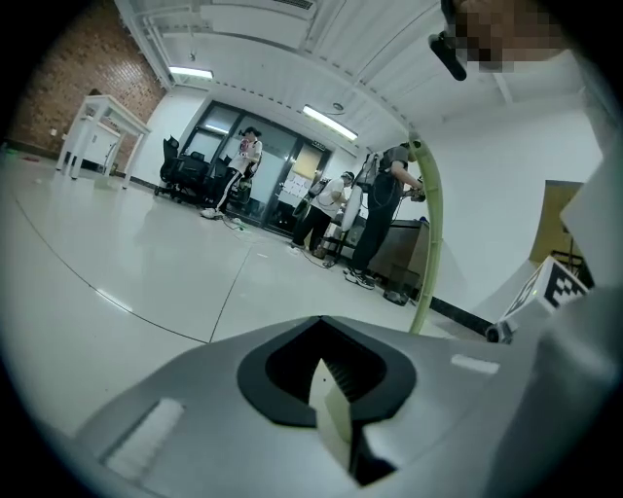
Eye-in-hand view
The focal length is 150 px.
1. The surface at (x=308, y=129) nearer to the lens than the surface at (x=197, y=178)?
no
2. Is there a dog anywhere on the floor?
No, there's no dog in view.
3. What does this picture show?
A wide-angle gripper camera view of a bright room with people standing in the background and part of the gripper up close.
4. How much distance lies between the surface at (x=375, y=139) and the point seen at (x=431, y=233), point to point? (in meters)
3.71
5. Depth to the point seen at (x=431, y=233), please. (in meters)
0.15
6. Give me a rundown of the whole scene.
It's a fisheye view of an indoor room with a pale glossy floor, white walls and a brick wall on the left. Three people are standing toward the back near glass panels and black office chairs, and there's a white table on the left. A grey gripper part with a black-rimmed opening fills the bottom, and a curved yellow-green strip runs up the right side.
